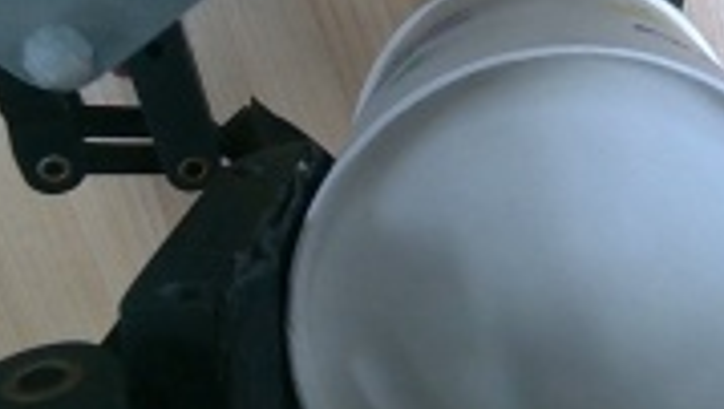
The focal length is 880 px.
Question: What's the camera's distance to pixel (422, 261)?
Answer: Around 79 mm.

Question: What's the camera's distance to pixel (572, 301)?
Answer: Around 78 mm.

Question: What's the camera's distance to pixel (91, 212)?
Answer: Around 295 mm.

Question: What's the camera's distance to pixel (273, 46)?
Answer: Around 272 mm.

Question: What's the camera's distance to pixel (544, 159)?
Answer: Around 76 mm.

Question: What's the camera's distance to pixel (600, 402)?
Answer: Around 79 mm.

